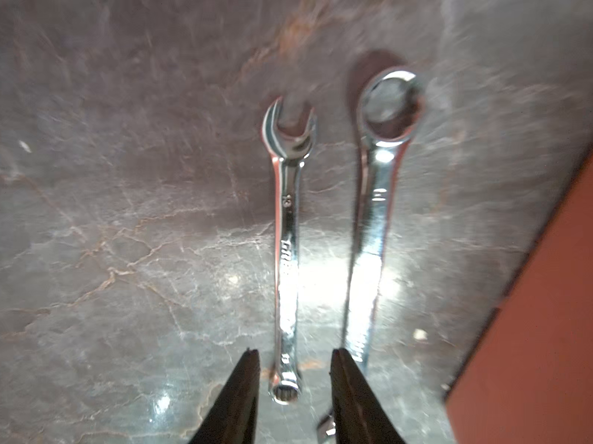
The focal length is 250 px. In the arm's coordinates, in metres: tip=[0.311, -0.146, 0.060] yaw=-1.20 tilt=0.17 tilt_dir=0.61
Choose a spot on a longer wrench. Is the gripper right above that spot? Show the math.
Longer wrench: pixel (369, 230)
Going straight down, the gripper lands at: (299, 287)
Gap right in the image ≈ 0.036 m
Gap up in the image ≈ 0.033 m
Image right, in the arm's axes = (cos(yaw), sin(yaw)) = (cos(-1.20), sin(-1.20)) = (0.362, -0.932)
Image up, in the arm's axes = (-sin(yaw), cos(yaw)) = (0.932, 0.362)
Move = gap right * image right + gap up * image up = 0.036 * (0.362, -0.932) + 0.033 * (0.932, 0.362) = (0.044, -0.022) m
Target = tip + move = (0.311, -0.146) + (0.044, -0.022) = (0.355, -0.168) m
Length of the move = sqrt(0.044^2 + (-0.022)^2) = 0.049 m
Lined up (within 0.02 m)? 0.049 >= 0.02, so no
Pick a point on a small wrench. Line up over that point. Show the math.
Small wrench: pixel (288, 246)
Going straight down, the gripper lands at: (299, 287)
Gap right in the image ≈ -0.006 m
Gap up in the image ≈ 0.024 m
Image right, in the arm's axes = (cos(yaw), sin(yaw)) = (cos(-1.20), sin(-1.20)) = (0.362, -0.932)
Image up, in the arm's axes = (-sin(yaw), cos(yaw)) = (0.932, 0.362)
Move = gap right * image right + gap up * image up = -0.006 * (0.362, -0.932) + 0.024 * (0.932, 0.362) = (0.020, 0.014) m
Target = tip + move = (0.311, -0.146) + (0.020, 0.014) = (0.331, -0.132) m
Length of the move = sqrt(0.020^2 + 0.014^2) = 0.024 m
Already lined up (within 0.02 m)? 0.024 >= 0.02, so no
